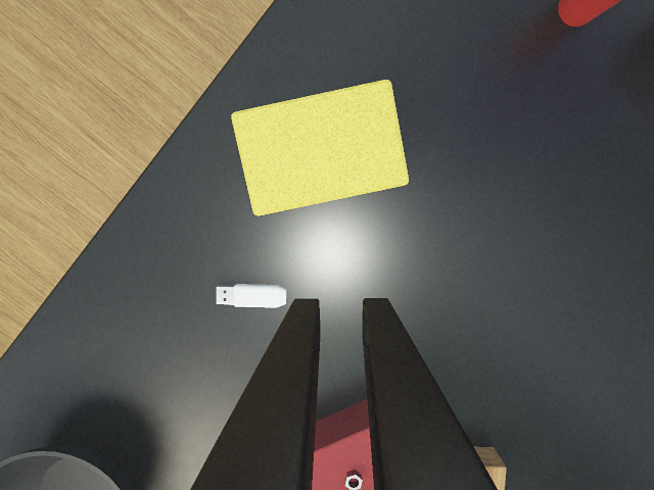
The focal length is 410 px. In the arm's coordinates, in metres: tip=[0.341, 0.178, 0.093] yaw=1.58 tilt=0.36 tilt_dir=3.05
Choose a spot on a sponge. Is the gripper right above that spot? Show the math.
Sponge: pixel (321, 147)
Where the gripper would land: (332, 249)
Gap right in the image ≈ -0.005 m
Gap up in the image ≈ 0.063 m
Image right, in the arm's axes = (cos(yaw), sin(yaw)) = (cos(1.58), sin(1.58)) = (-0.009, 1.000)
Image up, in the arm's axes = (-sin(yaw), cos(yaw)) = (-1.000, -0.009)
Move = gap right * image right + gap up * image up = -0.005 * (-0.009, 1.000) + 0.063 * (-1.000, -0.009) = (-0.063, -0.006) m
Goal = tip + move = (0.341, 0.178) + (-0.063, -0.006) = (0.278, 0.172) m
Length of the move = sqrt((-0.063)^2 + (-0.006)^2) = 0.063 m
Lined up (within 0.02 m)? 0.063 >= 0.02, so no
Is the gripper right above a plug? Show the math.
Plug: pixel (251, 295)
Where the gripper would land: (332, 249)
Gap right in the image ≈ -0.053 m
Gap up in the image ≈ -0.029 m
Image right, in the arm's axes = (cos(yaw), sin(yaw)) = (cos(1.58), sin(1.58)) = (-0.009, 1.000)
Image up, in the arm's axes = (-sin(yaw), cos(yaw)) = (-1.000, -0.009)
Move = gap right * image right + gap up * image up = -0.053 * (-0.009, 1.000) + (-0.029) * (-1.000, -0.009) = (0.029, -0.053) m
Goal = tip + move = (0.341, 0.178) + (0.029, -0.053) = (0.370, 0.125) m
Length of the move = sqrt(0.029^2 + (-0.053)^2) = 0.060 m
Lined up (within 0.02 m)? 0.060 >= 0.02, so no
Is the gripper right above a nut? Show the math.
Nut: pixel (353, 484)
Where the gripper would land: (332, 249)
Gap right in the image ≈ 0.010 m
Gap up in the image ≈ -0.142 m
Image right, in the arm's axes = (cos(yaw), sin(yaw)) = (cos(1.58), sin(1.58)) = (-0.009, 1.000)
Image up, in the arm's axes = (-sin(yaw), cos(yaw)) = (-1.000, -0.009)
Move = gap right * image right + gap up * image up = 0.010 * (-0.009, 1.000) + (-0.142) * (-1.000, -0.009) = (0.142, 0.011) m
Goal = tip + move = (0.341, 0.178) + (0.142, 0.011) = (0.483, 0.189) m
Length of the move = sqrt(0.142^2 + 0.011^2) = 0.142 m
Lined up (within 0.02 m)? 0.142 >= 0.02, so no
